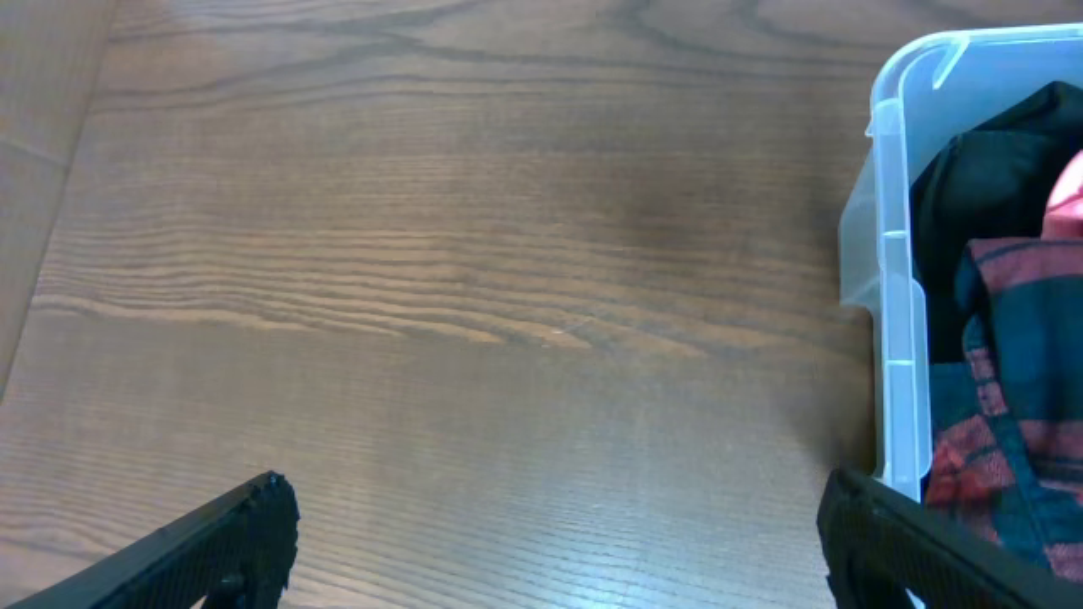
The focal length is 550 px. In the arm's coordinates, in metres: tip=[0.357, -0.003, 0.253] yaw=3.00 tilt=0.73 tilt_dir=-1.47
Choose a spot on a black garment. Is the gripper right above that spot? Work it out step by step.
Black garment: pixel (978, 193)
Going straight down, the gripper lands at: (631, 460)
Gap right in the image ≈ 0.168 m
Gap up in the image ≈ 0.122 m
Image right, in the arm's axes = (cos(yaw), sin(yaw)) = (cos(3.00), sin(3.00)) = (-0.990, 0.141)
Image up, in the arm's axes = (-sin(yaw), cos(yaw)) = (-0.141, -0.990)
Move = gap right · image right + gap up · image up = 0.168 · (-0.990, 0.141) + 0.122 · (-0.141, -0.990) = (-0.184, -0.097) m
New position = tip + move = (0.357, -0.003) + (-0.184, -0.097) = (0.173, -0.100) m
Distance to move = √((-0.184)² + (-0.097)²) = 0.208 m
Lined up (within 0.02 m)? 0.208 ≥ 0.02, so no
